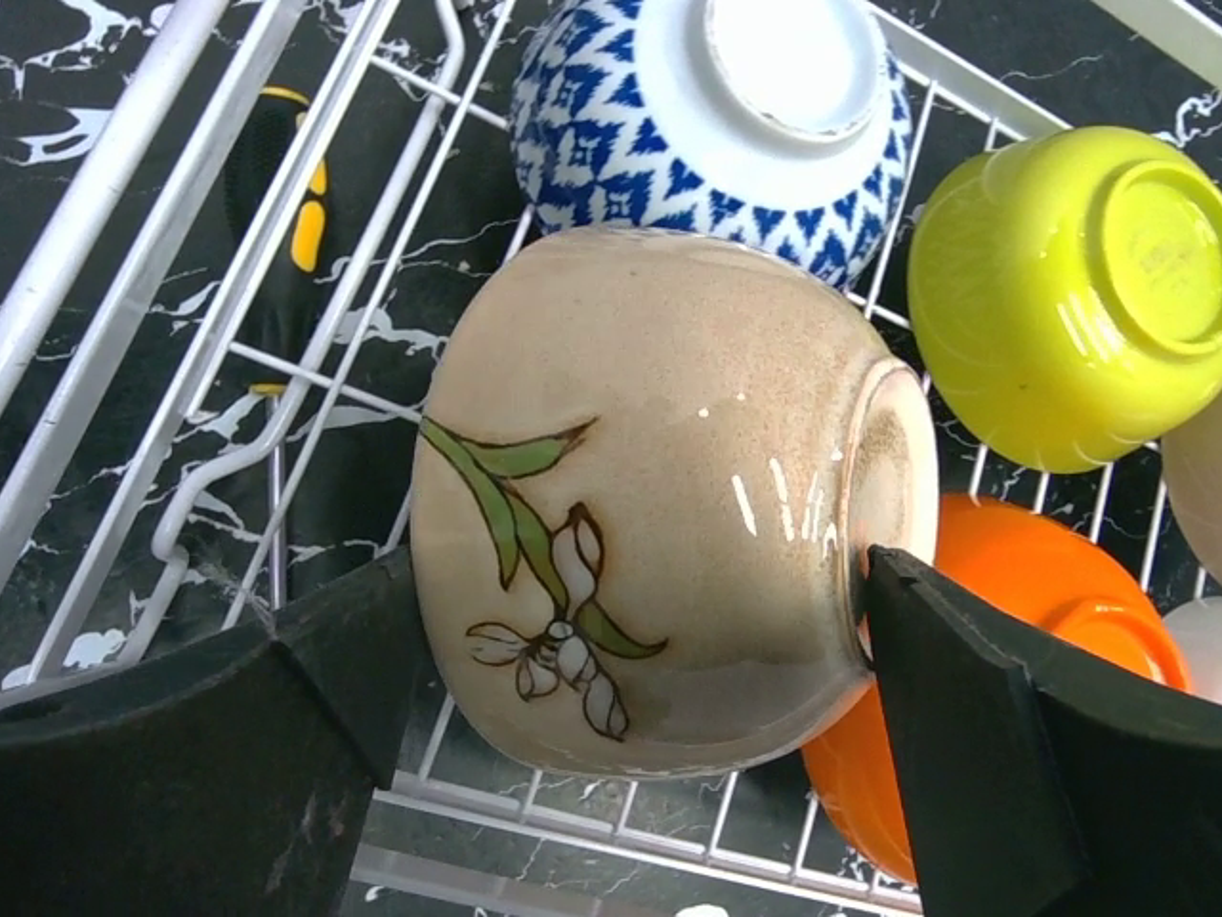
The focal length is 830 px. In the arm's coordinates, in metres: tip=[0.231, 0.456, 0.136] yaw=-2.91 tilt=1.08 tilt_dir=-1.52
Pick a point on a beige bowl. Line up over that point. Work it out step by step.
Beige bowl: pixel (678, 444)
Where the gripper would land: (645, 564)
Error right in the picture ≈ -0.005 m, after correcting for the viewing angle (in raw pixels, the point is right of the landing spot)
Error up in the picture ≈ 0.015 m
Picture right, in the arm's axes = (cos(yaw), sin(yaw)) = (cos(-2.91), sin(-2.91)) = (-0.973, -0.230)
Picture up, in the arm's axes = (-sin(yaw), cos(yaw)) = (0.230, -0.973)
Move = error right × picture right + error up × picture up = -0.005 × (-0.973, -0.230) + 0.015 × (0.230, -0.973) = (0.008, -0.013) m
Target = tip + move = (0.231, 0.456) + (0.008, -0.013) = (0.239, 0.443) m
Distance to move = √(0.008² + (-0.013)²) = 0.015 m
Lined up before moving (within 0.02 m)? 0.015 < 0.02, so yes
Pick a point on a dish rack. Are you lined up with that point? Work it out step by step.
Dish rack: pixel (959, 90)
Where the gripper would land: (645, 564)
Error right in the picture ≈ 0.128 m
Error up in the picture ≈ 0.162 m
Picture right, in the arm's axes = (cos(yaw), sin(yaw)) = (cos(-2.91), sin(-2.91)) = (-0.973, -0.230)
Picture up, in the arm's axes = (-sin(yaw), cos(yaw)) = (0.230, -0.973)
Move = error right × picture right + error up × picture up = 0.128 × (-0.973, -0.230) + 0.162 × (0.230, -0.973) = (-0.087, -0.187) m
Target = tip + move = (0.231, 0.456) + (-0.087, -0.187) = (0.144, 0.269) m
Distance to move = √((-0.087)² + (-0.187)²) = 0.206 m
Lined up (within 0.02 m)? 0.206 ≥ 0.02, so no
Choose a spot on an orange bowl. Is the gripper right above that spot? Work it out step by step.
Orange bowl: pixel (1005, 543)
Where the gripper would land: (645, 564)
Error right in the picture ≈ 0.111 m
Error up in the picture ≈ 0.009 m
Picture right, in the arm's axes = (cos(yaw), sin(yaw)) = (cos(-2.91), sin(-2.91)) = (-0.973, -0.230)
Picture up, in the arm's axes = (-sin(yaw), cos(yaw)) = (0.230, -0.973)
Move = error right × picture right + error up × picture up = 0.111 × (-0.973, -0.230) + 0.009 × (0.230, -0.973) = (-0.106, -0.034) m
Target = tip + move = (0.231, 0.456) + (-0.106, -0.034) = (0.125, 0.422) m
Distance to move = √((-0.106)² + (-0.034)²) = 0.111 m
Lined up (within 0.02 m)? 0.111 ≥ 0.02, so no
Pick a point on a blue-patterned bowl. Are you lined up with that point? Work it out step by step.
Blue-patterned bowl: pixel (707, 115)
Where the gripper would land: (645, 564)
Error right in the picture ≈ 0.019 m
Error up in the picture ≈ 0.103 m
Picture right, in the arm's axes = (cos(yaw), sin(yaw)) = (cos(-2.91), sin(-2.91)) = (-0.973, -0.230)
Picture up, in the arm's axes = (-sin(yaw), cos(yaw)) = (0.230, -0.973)
Move = error right × picture right + error up × picture up = 0.019 × (-0.973, -0.230) + 0.103 × (0.230, -0.973) = (0.005, -0.105) m
Target = tip + move = (0.231, 0.456) + (0.005, -0.105) = (0.236, 0.351) m
Distance to move = √(0.005² + (-0.105)²) = 0.105 m
Lined up (within 0.02 m)? 0.105 ≥ 0.02, so no
